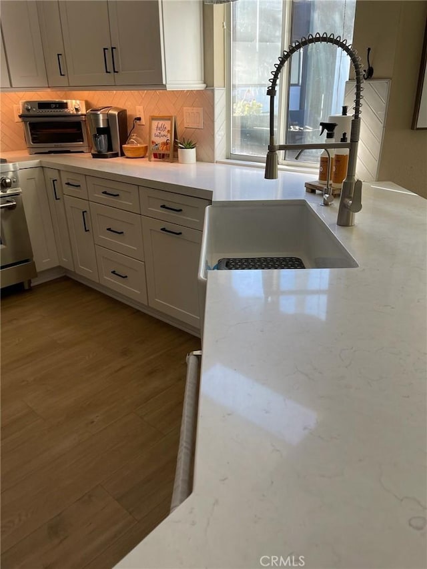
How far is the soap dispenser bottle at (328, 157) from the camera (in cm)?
184.7
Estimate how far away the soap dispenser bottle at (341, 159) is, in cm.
182.3
